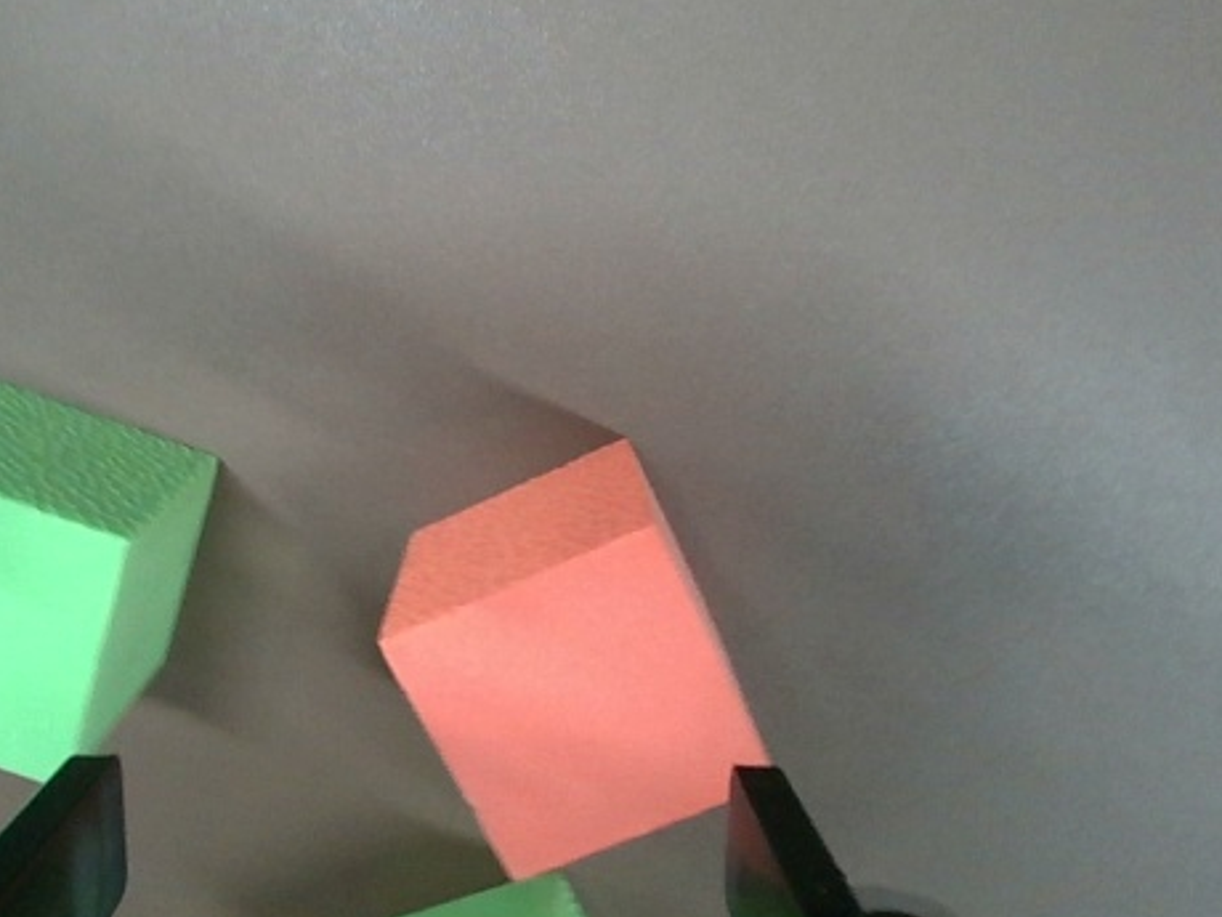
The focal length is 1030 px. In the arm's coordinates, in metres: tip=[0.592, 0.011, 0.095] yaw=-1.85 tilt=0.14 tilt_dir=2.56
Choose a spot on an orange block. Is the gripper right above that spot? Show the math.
Orange block: at (551, 641)
Where the gripper would land: (445, 708)
Gap right in the picture ≈ 0.020 m
Gap up in the picture ≈ 0.012 m
Picture right, in the arm's axes = (cos(yaw), sin(yaw)) = (cos(-1.85), sin(-1.85)) = (-0.276, -0.961)
Picture up, in the arm's axes = (-sin(yaw), cos(yaw)) = (0.961, -0.276)
Move = gap right × picture right + gap up × picture up = 0.020 × (-0.276, -0.961) + 0.012 × (0.961, -0.276) = (0.006, -0.023) m
New position = tip + move = (0.592, 0.011) + (0.006, -0.023) = (0.598, -0.012) m
Length of the move = √(0.006² + (-0.023)²) = 0.024 m
Lined up (within 0.02 m)? 0.024 ≥ 0.02, so no
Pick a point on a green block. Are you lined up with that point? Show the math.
Green block: at (9, 540)
Where the gripper would land: (445, 708)
Gap right in the picture ≈ -0.082 m
Gap up in the picture ≈ 0.035 m
Picture right, in the arm's axes = (cos(yaw), sin(yaw)) = (cos(-1.85), sin(-1.85)) = (-0.276, -0.961)
Picture up, in the arm's axes = (-sin(yaw), cos(yaw)) = (0.961, -0.276)
Move = gap right × picture right + gap up × picture up = -0.082 × (-0.276, -0.961) + 0.035 × (0.961, -0.276) = (0.056, 0.069) m
New position = tip + move = (0.592, 0.011) + (0.056, 0.069) = (0.648, 0.080) m
Length of the move = √(0.056² + 0.069²) = 0.089 m
Lined up (within 0.02 m)? 0.089 ≥ 0.02, so no
